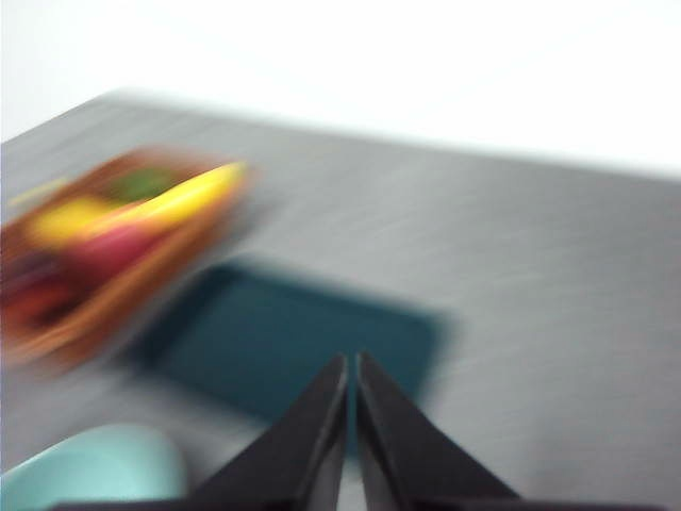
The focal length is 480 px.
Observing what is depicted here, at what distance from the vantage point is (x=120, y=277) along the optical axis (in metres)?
0.434

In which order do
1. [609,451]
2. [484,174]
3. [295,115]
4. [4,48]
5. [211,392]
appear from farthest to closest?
1. [4,48]
2. [295,115]
3. [484,174]
4. [211,392]
5. [609,451]

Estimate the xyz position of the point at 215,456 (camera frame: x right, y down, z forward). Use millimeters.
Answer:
(-101, 153, 364)

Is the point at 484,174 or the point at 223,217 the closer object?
the point at 223,217

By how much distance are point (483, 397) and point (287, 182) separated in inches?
16.19

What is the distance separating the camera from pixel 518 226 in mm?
584

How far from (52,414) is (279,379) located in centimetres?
18.6

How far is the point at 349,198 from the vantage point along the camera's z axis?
2.113 ft

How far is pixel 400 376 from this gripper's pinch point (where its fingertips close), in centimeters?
30.0

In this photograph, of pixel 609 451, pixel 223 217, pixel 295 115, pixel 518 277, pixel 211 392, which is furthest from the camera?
pixel 295 115

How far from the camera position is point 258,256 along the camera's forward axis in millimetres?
554

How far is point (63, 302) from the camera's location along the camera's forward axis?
1.550 ft

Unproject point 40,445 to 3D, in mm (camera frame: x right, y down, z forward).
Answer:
(-240, 150, 375)

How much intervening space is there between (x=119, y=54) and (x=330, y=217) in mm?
575

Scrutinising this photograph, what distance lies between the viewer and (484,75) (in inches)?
25.89

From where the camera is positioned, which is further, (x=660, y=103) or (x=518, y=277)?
(x=660, y=103)

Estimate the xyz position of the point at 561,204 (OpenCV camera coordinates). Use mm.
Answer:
(271, -63, 616)

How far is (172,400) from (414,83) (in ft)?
1.752

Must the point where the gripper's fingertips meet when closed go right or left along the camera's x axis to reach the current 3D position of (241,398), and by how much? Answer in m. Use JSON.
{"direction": "left", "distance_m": 0.090}

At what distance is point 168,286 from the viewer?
1.694 feet

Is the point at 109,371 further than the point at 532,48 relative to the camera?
No

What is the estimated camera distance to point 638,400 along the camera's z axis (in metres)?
0.390

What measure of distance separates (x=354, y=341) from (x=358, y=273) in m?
0.101

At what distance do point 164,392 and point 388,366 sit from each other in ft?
0.631

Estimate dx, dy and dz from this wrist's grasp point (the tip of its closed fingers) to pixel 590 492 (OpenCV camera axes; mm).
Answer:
(167, 136, 211)

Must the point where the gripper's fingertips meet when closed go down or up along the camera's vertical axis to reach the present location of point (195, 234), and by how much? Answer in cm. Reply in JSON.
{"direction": "up", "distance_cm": 5.1}

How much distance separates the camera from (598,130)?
64.4 centimetres
